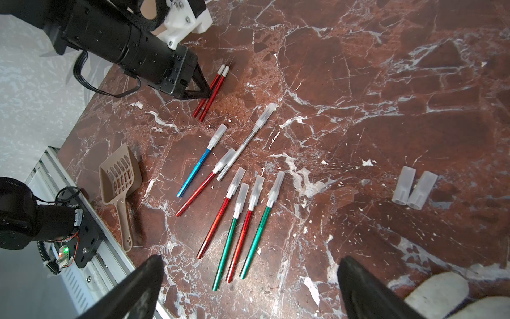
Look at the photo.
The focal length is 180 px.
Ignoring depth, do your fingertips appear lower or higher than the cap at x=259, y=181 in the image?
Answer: Lower
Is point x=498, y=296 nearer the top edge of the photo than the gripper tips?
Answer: No
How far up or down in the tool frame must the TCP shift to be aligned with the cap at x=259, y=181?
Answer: 0.053 m down
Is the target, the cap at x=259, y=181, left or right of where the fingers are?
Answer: Right
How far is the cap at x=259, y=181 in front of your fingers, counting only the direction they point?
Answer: About 0.158 m
